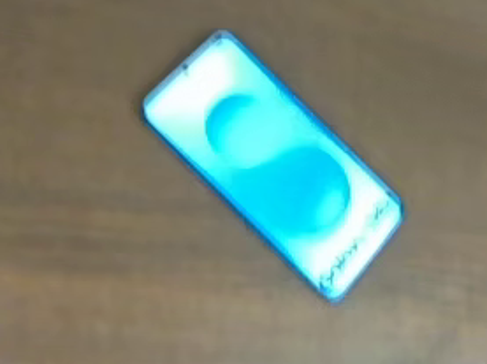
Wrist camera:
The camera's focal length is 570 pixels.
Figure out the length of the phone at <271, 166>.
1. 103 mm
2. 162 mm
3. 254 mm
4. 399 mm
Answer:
2. 162 mm
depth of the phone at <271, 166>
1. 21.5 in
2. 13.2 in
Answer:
2. 13.2 in
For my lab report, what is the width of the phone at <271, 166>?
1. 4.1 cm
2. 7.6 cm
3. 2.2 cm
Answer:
2. 7.6 cm
